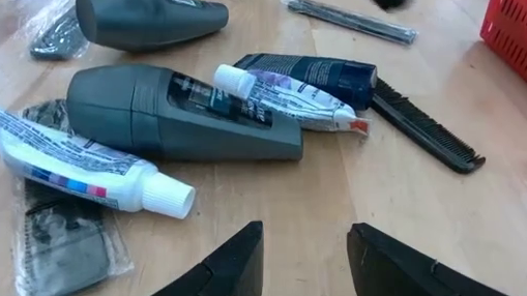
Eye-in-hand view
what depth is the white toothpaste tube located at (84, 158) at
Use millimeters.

roughly 146 mm

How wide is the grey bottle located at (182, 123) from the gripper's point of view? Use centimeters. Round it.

roughly 4 cm

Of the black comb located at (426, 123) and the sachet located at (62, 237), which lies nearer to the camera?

the sachet

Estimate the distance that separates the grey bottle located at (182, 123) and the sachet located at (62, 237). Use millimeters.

roughly 69 mm

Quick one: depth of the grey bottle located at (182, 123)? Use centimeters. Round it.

roughly 15 cm

